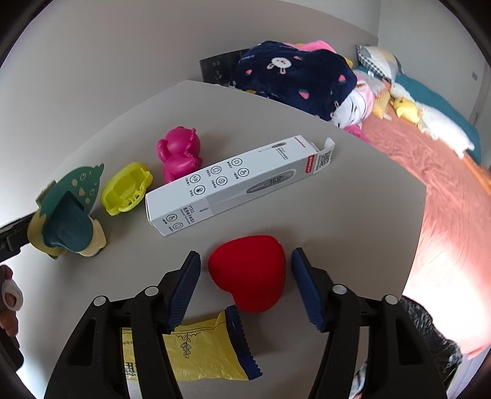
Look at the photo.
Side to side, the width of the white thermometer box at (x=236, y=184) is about 4 cm.
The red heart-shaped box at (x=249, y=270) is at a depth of 10 cm.
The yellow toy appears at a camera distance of 14 cm.
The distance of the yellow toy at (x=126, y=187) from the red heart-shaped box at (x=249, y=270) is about 12 cm.
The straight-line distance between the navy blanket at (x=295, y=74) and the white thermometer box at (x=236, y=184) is 32 cm.
